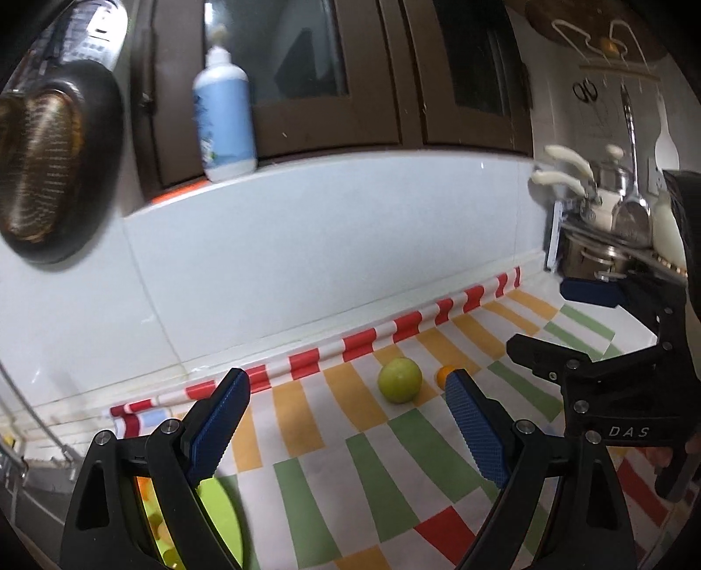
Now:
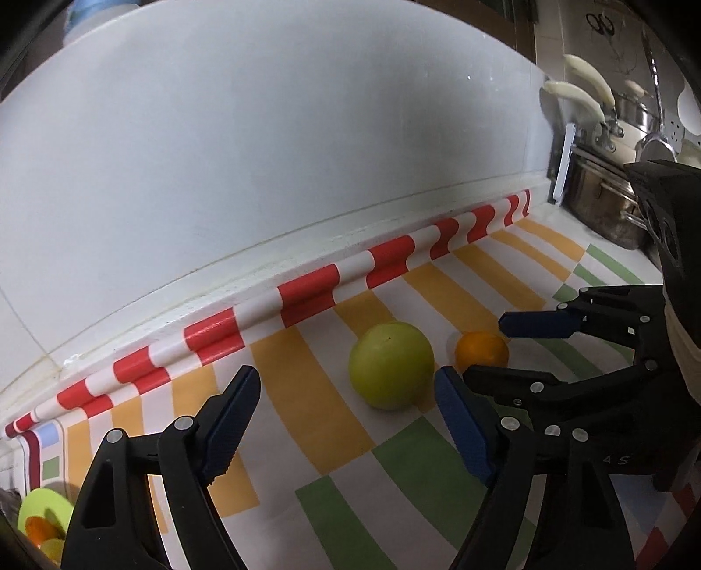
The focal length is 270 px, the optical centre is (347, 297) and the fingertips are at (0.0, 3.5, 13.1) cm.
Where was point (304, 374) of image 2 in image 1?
[353, 384]
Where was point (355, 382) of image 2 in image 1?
[381, 385]
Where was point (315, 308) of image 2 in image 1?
[362, 352]
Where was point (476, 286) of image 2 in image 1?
[462, 341]
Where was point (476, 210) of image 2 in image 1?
[469, 290]
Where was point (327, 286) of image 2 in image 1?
[369, 340]
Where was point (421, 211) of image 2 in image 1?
[428, 294]
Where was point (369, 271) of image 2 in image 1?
[394, 332]
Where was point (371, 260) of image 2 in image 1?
[395, 326]
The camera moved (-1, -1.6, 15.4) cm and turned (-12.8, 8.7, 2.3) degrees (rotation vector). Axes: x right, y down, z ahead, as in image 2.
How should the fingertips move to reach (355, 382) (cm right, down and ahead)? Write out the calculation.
Same point in image 1: (381, 385)
Lens distortion: small
Without the rotation = (381, 385) rotated by (12.8, -8.7, -2.3) degrees = (341, 321)
Parallax in y = 321 - 382 = -61 px
Pixels from centre = 321 - 297 = 24 px
Depth = (focal length × move down - pixels from centre × move ahead) / parallax = (270 × (-1.6) - 24 × 15.4) / (-61) = (-432 - 369.6) / (-61) = -801.6 / (-61) = 13.1 cm
Right of the camera = (x - centre x) × depth / focal length = (355 - 347) × 13.1 / 270 = 0.4 cm
Down from the camera = (y - centre y) × depth / focal length = (382 - 297) × 13.1 / 270 = 4.1 cm
From the fingertips = (right, down, depth) - fingertips = (0.4, 4.1, 13.1) - (0.0, 3.5, 13.1) = (0.4, 0.6, 0.0) cm
Is that point where the fingertips would close? yes
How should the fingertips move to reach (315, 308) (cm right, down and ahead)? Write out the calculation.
Same point in image 1: (362, 352)
Lens distortion: small
Without the rotation = (362, 352) rotated by (12.8, -8.7, -2.3) degrees = (322, 291)
Parallax in y = 291 - 308 = -17 px
Pixels from centre = 291 - 297 = -6 px
Depth = (focal length × move down - pixels from centre × move ahead) / parallax = (270 × (-1.6) - (-6) × 15.4) / (-17) = (-432 - (-92.4)) / (-17) = -339.6 / (-17) = 20.0 cm
Right of the camera = (x - centre x) × depth / focal length = (315 - 347) × 20.0 / 270 = -2.4 cm
Down from the camera = (y - centre y) × depth / focal length = (308 - 297) × 20.0 / 270 = 0.8 cm
From the fingertips = (right, down, depth) - fingertips = (-2.4, 0.8, 20.0) - (0.0, 3.5, 13.1) = (-2.4, -2.7, 6.9) cm
Is that point where the fingertips would close? no
